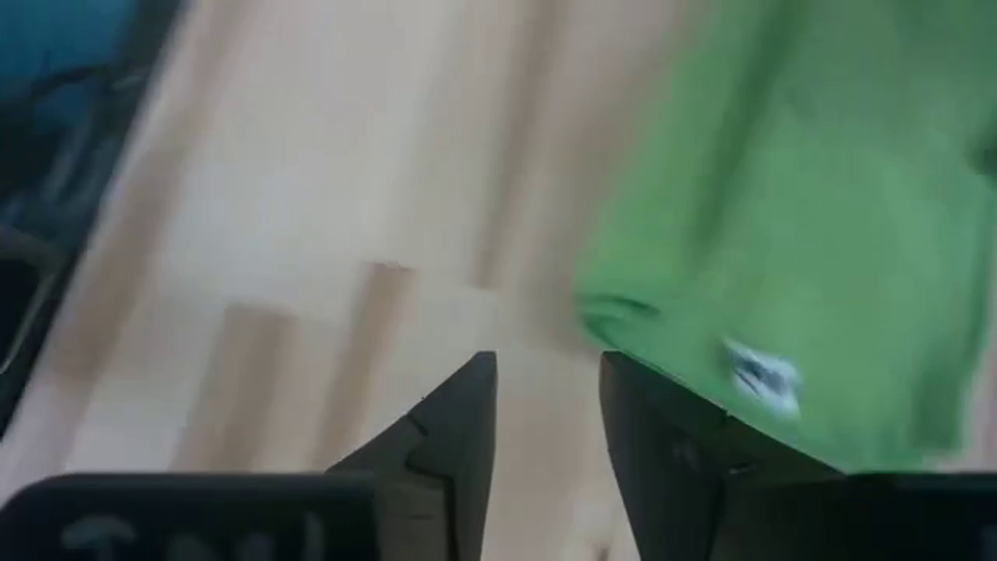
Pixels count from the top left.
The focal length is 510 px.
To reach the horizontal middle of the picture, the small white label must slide left.
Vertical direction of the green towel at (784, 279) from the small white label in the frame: up
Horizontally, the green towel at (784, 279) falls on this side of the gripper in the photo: right
